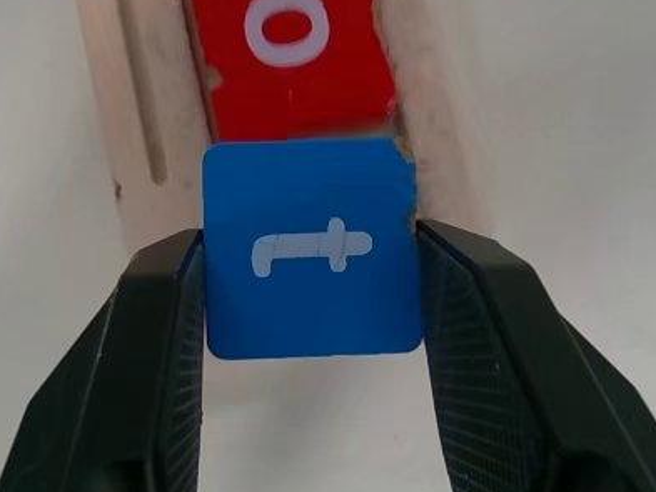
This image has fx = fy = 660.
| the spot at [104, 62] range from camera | 0.110m |
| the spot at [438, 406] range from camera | 0.089m |
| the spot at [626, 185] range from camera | 0.124m |
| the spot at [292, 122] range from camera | 0.106m |
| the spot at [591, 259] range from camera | 0.123m |
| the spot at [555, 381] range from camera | 0.065m |
